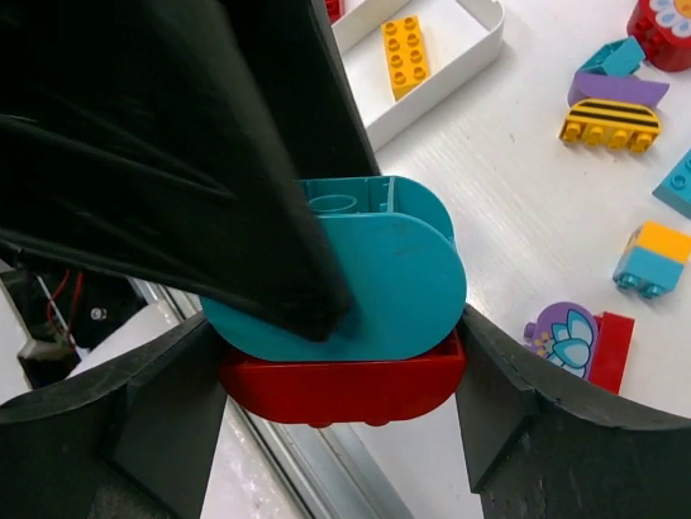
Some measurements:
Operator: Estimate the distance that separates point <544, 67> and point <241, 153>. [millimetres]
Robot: about 375 millimeters
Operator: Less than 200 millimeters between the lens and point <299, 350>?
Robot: yes
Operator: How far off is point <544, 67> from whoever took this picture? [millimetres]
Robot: about 391 millimeters
